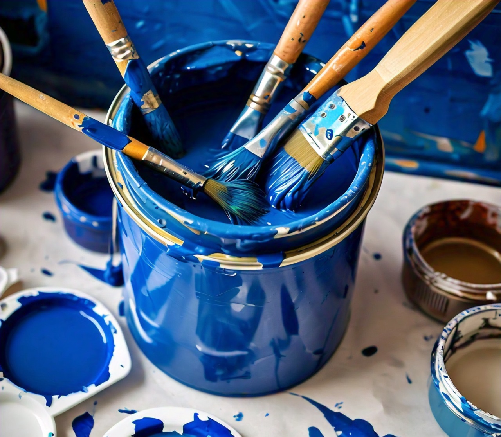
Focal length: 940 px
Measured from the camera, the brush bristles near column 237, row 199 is 14.8 in away.
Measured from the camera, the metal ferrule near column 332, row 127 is 14.5 in away.
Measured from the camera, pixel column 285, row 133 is 15.3 in away.
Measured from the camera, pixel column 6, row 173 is 19.2 in away.
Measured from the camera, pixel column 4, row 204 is 19.2 in away.
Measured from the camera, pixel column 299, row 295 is 14.9 in away.
